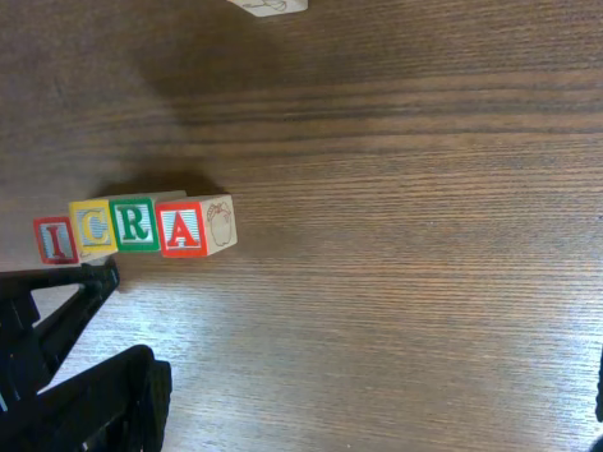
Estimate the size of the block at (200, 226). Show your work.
True size: about 4.0 cm
Opposite edges: (159, 232), (234, 222)
Size in the image = sqrt((234 - 159)^2 + (232 - 222)^2) = 76 px
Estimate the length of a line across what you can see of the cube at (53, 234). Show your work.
True size: about 2.8 cm
Opposite edges: (50, 217), (60, 263)
Size in the image = sqrt((60 - 50)^2 + (263 - 217)^2) = 47 px
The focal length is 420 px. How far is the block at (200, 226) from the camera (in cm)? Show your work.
Distance from the camera = focal length * true size / size in the image = 420 * 4.0 / 76 = 22.1 cm
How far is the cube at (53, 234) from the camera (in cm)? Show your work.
Distance from the camera = focal length * true size / size in the image = 420 * 2.8 / 47 = 25.0 cm
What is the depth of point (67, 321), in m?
0.242
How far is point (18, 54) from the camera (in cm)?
26.7
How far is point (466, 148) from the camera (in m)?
0.209
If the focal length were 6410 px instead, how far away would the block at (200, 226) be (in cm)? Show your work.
Distance from the camera = focal length * true size / size in the image = 6410 * 4.0 / 76 = 337.4 cm
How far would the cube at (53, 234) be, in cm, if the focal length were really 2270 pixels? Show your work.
Distance from the camera = focal length * true size / size in the image = 2270 * 2.8 / 47 = 135.2 cm
